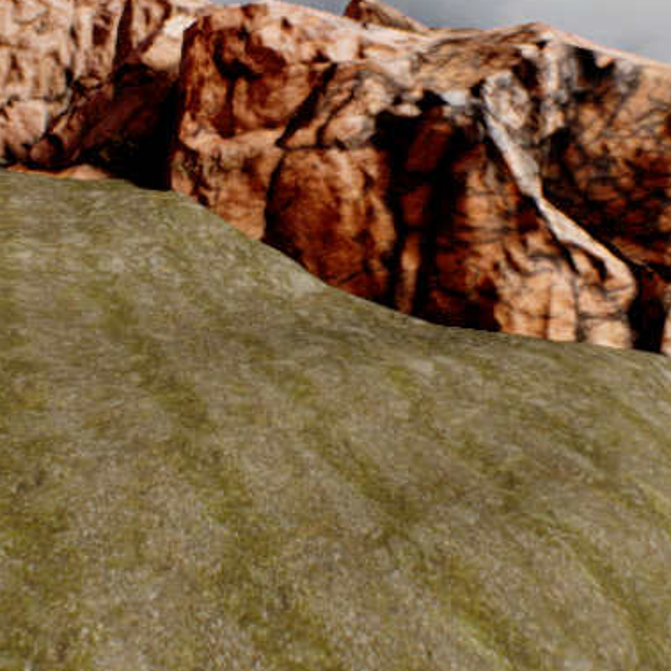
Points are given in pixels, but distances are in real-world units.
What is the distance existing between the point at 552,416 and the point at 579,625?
6.89 m

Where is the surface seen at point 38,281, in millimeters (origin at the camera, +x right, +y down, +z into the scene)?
(-9360, -1699, 16805)

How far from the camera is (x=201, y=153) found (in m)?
26.1

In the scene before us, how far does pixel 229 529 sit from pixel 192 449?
6.48 ft

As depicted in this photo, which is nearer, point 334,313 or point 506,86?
point 334,313

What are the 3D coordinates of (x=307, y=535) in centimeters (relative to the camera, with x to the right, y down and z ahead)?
(-53, 330, 1018)

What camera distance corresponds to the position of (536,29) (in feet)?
85.4

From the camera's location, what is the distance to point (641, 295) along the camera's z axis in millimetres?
22748

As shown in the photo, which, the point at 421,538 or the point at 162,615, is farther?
the point at 421,538

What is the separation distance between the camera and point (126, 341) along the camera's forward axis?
1462cm

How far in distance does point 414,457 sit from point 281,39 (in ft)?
72.1

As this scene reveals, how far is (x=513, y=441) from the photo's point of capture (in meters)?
15.1

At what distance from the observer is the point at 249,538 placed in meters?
9.60

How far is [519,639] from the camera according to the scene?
9710 millimetres

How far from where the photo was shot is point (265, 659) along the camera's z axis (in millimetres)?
7895

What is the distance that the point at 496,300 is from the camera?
2271cm

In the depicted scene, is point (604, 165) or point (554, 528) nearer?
point (554, 528)

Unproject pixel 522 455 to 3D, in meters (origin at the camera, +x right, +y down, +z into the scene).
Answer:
(4.31, 2.70, 14.60)

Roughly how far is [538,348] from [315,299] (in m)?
8.09

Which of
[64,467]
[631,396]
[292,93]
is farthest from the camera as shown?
[292,93]

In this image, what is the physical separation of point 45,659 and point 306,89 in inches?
959

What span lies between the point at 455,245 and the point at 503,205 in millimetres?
2332

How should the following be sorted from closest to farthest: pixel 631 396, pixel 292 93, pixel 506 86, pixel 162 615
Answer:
1. pixel 162 615
2. pixel 631 396
3. pixel 506 86
4. pixel 292 93
